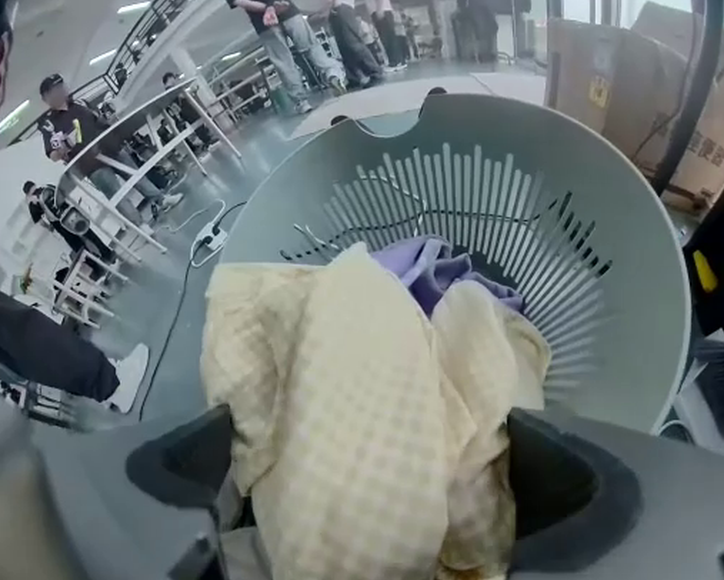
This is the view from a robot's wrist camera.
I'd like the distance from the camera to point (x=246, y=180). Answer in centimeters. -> The depth is 108.3 centimeters.
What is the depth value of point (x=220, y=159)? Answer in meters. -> Around 1.814 meters.
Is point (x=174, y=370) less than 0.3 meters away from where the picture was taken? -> no
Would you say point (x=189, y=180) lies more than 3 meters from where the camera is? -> no
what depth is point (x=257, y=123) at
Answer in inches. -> I'd say 87.5 inches.
